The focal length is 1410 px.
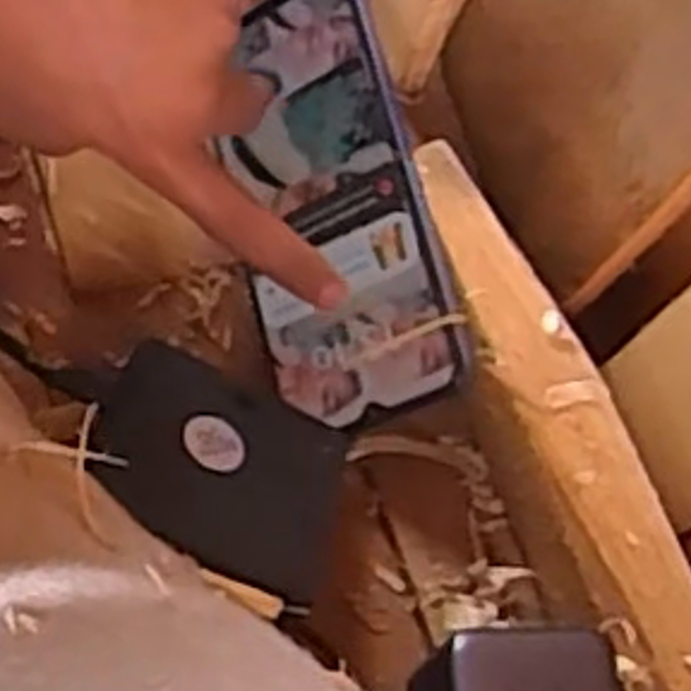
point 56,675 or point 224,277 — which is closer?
point 56,675

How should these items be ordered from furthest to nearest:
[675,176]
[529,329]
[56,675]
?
[529,329], [675,176], [56,675]

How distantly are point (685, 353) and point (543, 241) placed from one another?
3.13 inches

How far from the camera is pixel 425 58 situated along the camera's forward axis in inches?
20.09

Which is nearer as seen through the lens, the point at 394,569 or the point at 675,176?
the point at 675,176

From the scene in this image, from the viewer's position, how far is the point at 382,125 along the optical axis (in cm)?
47.2

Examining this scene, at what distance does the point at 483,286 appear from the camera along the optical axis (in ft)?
1.507

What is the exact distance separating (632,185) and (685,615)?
128mm

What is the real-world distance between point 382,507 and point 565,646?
0.080 metres

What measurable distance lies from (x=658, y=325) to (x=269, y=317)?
0.439 ft

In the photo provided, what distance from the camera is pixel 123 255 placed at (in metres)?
0.499

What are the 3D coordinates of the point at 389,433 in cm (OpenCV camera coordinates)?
(1.4, 2.9, 48.0)

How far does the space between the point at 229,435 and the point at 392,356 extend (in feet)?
0.200

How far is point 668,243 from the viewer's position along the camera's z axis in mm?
450

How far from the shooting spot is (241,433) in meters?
0.442

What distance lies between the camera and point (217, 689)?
0.291 metres

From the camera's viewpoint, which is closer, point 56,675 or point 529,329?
point 56,675

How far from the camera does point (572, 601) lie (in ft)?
1.546

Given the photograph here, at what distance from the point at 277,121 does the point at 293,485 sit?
0.133 m

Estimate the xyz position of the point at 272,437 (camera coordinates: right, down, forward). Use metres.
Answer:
(-0.023, 0.029, 0.450)

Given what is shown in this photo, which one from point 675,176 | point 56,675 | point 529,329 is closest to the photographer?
point 56,675

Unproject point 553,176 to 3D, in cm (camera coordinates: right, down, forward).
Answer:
(6.8, -5.6, 47.4)

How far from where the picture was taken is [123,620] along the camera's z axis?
0.298 m
